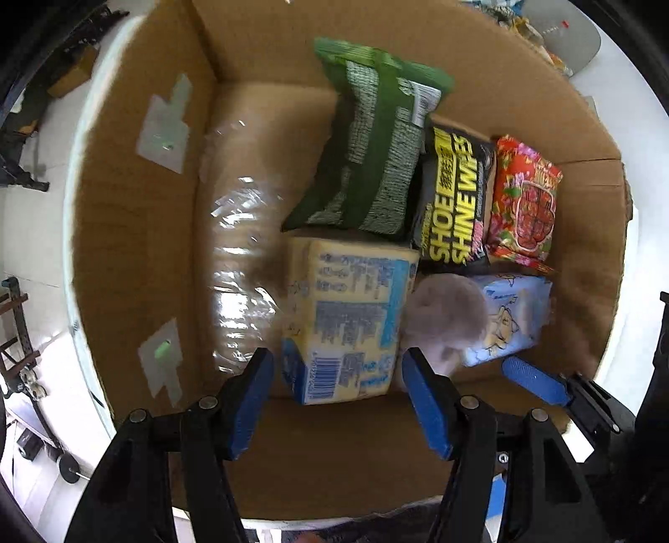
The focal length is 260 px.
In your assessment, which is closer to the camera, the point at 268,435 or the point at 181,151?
the point at 181,151

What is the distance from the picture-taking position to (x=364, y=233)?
141mm

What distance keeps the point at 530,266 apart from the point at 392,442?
0.579ft

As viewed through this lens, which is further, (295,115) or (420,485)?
(295,115)

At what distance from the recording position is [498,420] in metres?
0.062

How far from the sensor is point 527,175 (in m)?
0.155

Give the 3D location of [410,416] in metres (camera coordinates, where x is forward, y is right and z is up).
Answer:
(0.175, 0.058, -0.102)

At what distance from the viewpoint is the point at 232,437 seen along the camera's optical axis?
0.061m

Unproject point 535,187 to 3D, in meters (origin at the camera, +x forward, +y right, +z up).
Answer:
(0.157, 0.169, 0.082)

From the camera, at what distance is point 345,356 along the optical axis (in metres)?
0.135

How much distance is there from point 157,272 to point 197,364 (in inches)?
3.23

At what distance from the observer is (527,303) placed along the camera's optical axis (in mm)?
176

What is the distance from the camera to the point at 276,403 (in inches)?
7.04

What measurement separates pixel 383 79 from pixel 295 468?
0.216 metres

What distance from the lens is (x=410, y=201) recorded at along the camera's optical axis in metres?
0.160

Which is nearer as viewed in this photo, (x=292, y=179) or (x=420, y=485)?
(x=420, y=485)

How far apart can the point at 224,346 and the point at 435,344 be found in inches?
5.53

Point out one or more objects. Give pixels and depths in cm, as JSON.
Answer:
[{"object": "light blue pack", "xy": [510, 313], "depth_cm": 17.5}, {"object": "cardboard box", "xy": [138, 251], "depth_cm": 8.7}, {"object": "red floral pack", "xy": [527, 196], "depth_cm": 16.0}, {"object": "black shoe shine wipes pack", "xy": [455, 192], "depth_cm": 15.7}, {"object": "green pack", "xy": [368, 142], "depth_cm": 10.8}]
